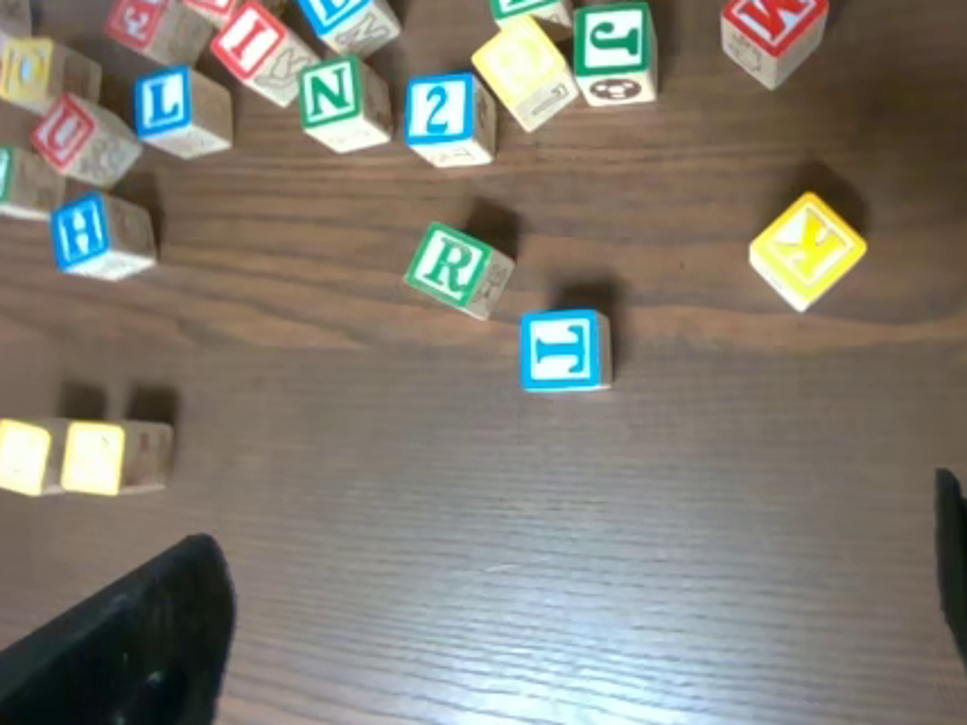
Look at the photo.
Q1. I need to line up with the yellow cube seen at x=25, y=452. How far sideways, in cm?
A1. 25.1 to the left

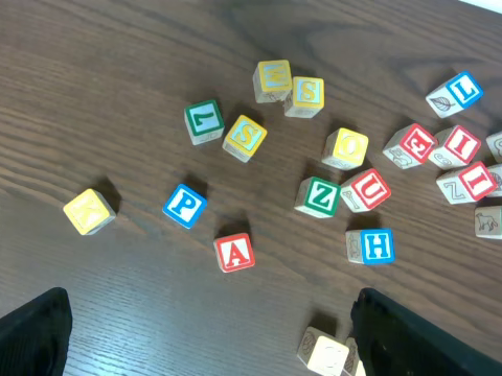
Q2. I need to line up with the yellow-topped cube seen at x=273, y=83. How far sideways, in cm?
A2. 6.1 to the right

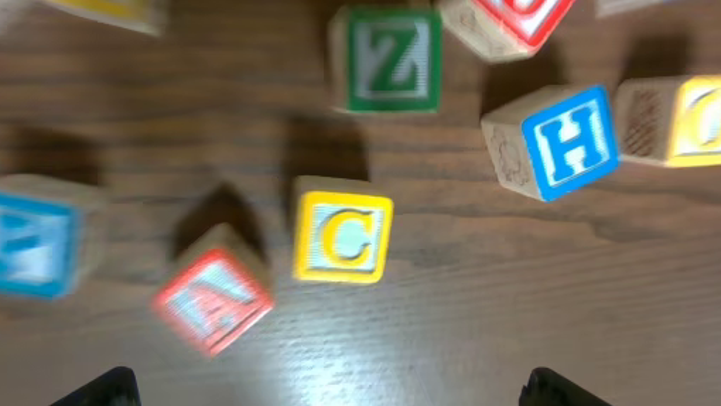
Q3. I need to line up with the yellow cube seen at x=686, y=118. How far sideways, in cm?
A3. 12.4 to the right

